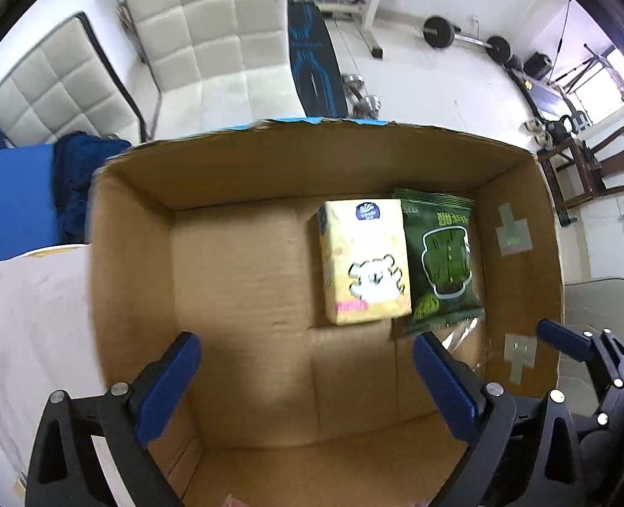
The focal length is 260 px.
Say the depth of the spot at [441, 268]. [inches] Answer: 8.5 inches
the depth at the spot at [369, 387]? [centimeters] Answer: 23.2 centimeters
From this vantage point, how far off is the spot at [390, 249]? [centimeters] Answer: 20.9 centimeters
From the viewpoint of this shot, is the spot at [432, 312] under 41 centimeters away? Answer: yes
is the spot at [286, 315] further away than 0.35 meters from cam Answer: no
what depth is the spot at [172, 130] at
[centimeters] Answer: 56.3 centimeters
